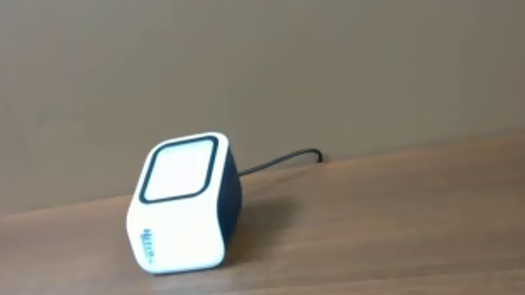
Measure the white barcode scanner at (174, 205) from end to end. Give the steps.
True size ≈ 10.4 cm
Edge pixels: (130, 211), (241, 196)
Size in the image = sqrt((241 - 130)^2 + (211 - 196)^2) = 112 px
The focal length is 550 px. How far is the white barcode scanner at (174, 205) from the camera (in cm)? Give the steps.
Distance = focal length * true size / size in the image = 550 * 10.4 / 112 = 51.1 cm
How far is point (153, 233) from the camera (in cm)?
48.9
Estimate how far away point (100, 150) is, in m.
0.683
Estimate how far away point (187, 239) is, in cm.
48.6
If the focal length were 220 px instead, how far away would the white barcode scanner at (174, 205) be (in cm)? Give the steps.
Distance = focal length * true size / size in the image = 220 * 10.4 / 112 = 20.4 cm
